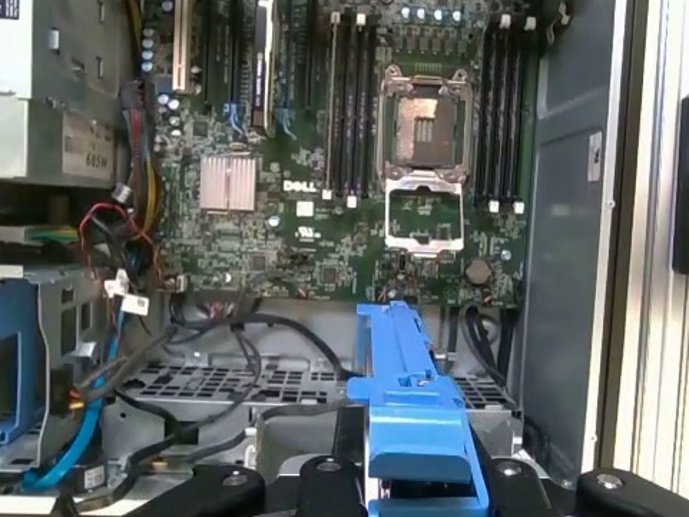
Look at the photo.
pixel (325, 438) observed depth: 37.9 centimeters
pixel (145, 403) observed depth: 39.2 centimeters
pixel (314, 297) observed depth: 47.7 centimeters
pixel (262, 247) observed depth: 47.3 centimeters
pixel (348, 264) observed depth: 47.5 centimeters
pixel (148, 194) observed depth: 40.0 centimeters
